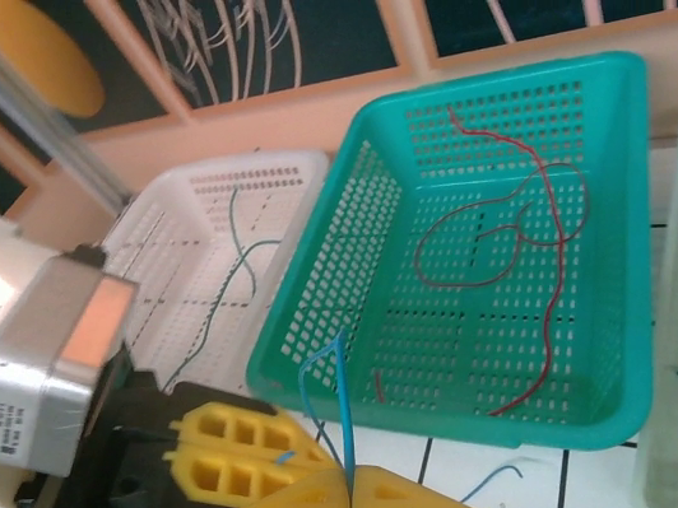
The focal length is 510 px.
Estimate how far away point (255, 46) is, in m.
0.567
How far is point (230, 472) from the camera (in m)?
0.167
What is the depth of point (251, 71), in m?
0.599
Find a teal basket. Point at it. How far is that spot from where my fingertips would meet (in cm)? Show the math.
Where the fingertips would meet: at (351, 496), depth ≈ 9.3 cm
Teal basket: at (437, 357), depth ≈ 43.8 cm
Forward = object depth - fingertip depth = 43.8 - 9.3 = 34.5 cm
Right of the fingertips ≈ 8.3 cm
Down from the fingertips ≈ 0.6 cm
Total distance = √(forward² + right² + down²) = √(34.5² + 8.3² + 0.6²) = 35.5 cm
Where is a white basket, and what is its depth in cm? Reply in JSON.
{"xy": [171, 245], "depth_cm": 64.0}
